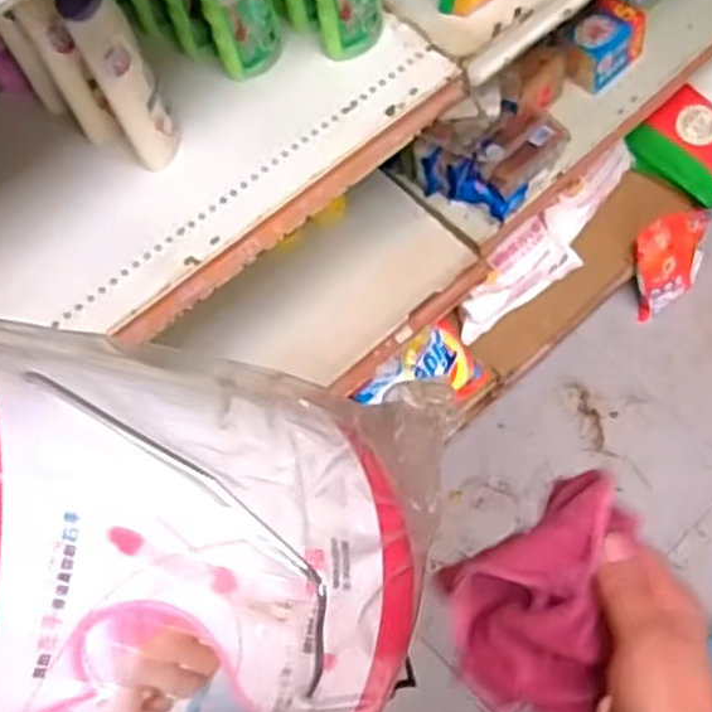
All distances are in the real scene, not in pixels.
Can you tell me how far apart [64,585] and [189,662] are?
0.045 metres

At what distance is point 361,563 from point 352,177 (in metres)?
0.607

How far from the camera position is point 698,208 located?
1.427 meters

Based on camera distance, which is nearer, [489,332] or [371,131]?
[371,131]

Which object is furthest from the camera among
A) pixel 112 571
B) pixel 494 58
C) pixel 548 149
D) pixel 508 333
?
pixel 508 333

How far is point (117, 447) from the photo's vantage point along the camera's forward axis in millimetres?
258

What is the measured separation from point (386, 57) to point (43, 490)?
0.738 m

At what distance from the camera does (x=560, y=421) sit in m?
1.423

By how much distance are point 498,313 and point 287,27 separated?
0.612 metres

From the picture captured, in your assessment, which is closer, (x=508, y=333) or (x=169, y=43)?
(x=169, y=43)

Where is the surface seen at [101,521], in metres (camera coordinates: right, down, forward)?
(-0.071, 0.047, 0.242)

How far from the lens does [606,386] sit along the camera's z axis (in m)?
1.431

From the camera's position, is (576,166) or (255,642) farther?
(576,166)

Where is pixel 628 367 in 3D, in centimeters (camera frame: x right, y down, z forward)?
(48.6, 1.8, 144.6)

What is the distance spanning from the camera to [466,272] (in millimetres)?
1090

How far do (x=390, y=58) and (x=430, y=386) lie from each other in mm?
605

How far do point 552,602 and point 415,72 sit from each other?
2.033 ft

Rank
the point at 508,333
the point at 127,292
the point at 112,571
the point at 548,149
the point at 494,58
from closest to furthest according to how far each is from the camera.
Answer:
1. the point at 112,571
2. the point at 127,292
3. the point at 494,58
4. the point at 548,149
5. the point at 508,333

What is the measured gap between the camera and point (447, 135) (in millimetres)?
1104

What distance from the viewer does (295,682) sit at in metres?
0.272

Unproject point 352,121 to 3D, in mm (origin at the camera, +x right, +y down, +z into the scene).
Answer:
(2, -219, 851)

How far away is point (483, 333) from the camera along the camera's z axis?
1385mm

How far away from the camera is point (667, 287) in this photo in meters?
1.413
